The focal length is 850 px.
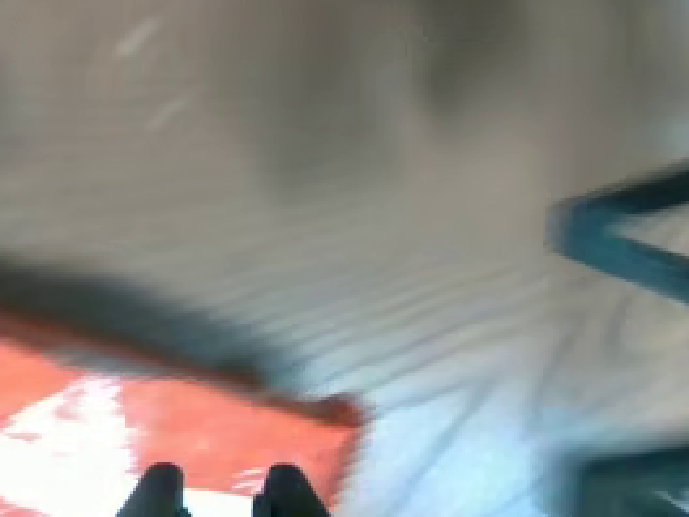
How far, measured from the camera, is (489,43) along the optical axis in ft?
1.001

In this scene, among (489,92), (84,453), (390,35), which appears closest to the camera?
(84,453)

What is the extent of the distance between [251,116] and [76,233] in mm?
58

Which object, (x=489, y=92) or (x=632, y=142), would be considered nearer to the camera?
(x=489, y=92)

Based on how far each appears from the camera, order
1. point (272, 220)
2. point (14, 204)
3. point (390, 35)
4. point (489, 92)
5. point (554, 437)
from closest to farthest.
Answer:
1. point (14, 204)
2. point (272, 220)
3. point (390, 35)
4. point (489, 92)
5. point (554, 437)

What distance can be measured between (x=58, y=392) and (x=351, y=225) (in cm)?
10.9

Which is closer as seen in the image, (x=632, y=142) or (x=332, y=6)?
(x=332, y=6)

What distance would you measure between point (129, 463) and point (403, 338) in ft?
0.403

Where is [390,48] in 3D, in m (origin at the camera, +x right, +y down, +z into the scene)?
(0.013, -0.062, 0.253)

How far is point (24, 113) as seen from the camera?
153 millimetres

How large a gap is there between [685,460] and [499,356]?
0.198 meters

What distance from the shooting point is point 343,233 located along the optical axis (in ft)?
0.819

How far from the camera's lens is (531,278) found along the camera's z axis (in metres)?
0.371

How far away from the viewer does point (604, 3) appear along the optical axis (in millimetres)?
388

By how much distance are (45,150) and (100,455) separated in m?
0.067

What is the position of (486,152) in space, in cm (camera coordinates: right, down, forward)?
(5.0, -3.9, 31.7)

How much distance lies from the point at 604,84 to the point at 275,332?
243 mm

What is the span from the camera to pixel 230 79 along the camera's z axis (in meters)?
0.199

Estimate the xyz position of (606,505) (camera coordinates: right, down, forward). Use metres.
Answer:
(0.047, 0.045, 0.167)

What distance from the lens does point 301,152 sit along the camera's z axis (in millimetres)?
226

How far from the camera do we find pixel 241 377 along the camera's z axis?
0.726 feet

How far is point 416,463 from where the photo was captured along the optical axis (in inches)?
12.27

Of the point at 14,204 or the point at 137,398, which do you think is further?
the point at 137,398
